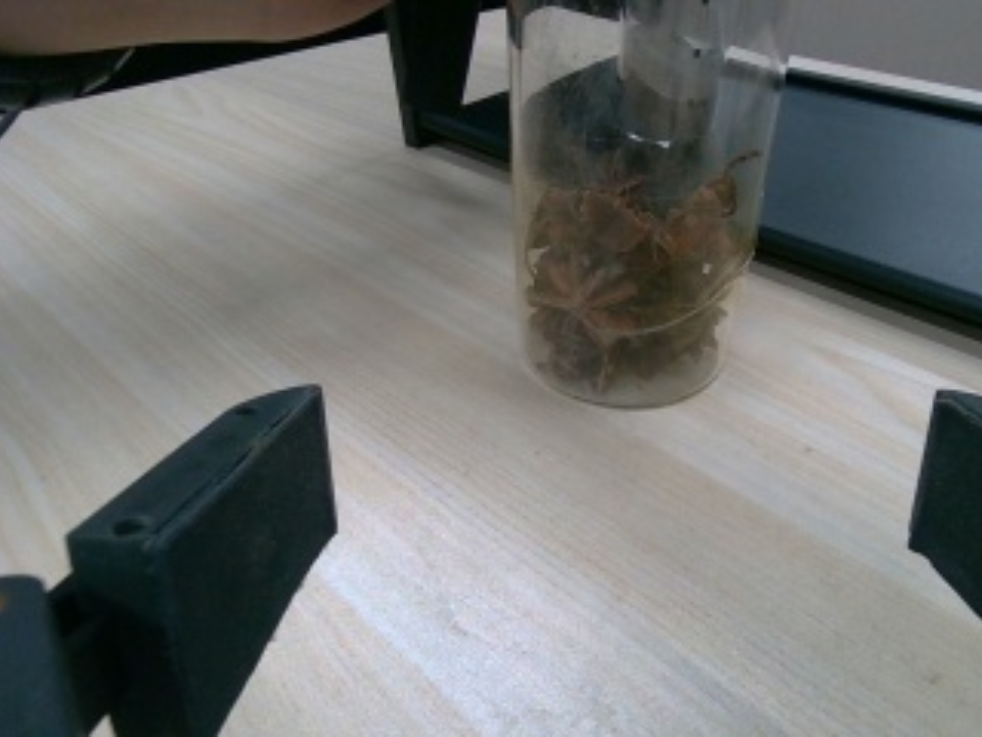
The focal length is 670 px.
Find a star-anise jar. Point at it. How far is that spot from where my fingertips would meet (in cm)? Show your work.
Where the fingertips would meet: at (610, 407), depth ≈ 11.2 cm
Star-anise jar: at (645, 81), depth ≈ 14.4 cm
Ahead = object depth - fingertip depth = 14.4 - 11.2 = 3.2 cm
Right of the fingertips ≈ 1.0 cm
Down from the fingertips ≈ -6.9 cm
Distance = √(ahead² + right² + down²) = √(3.2² + 1.0² + (-6.9)²) = 7.7 cm
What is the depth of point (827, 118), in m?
0.351
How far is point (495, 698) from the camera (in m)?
0.126
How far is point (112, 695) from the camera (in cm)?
5.8
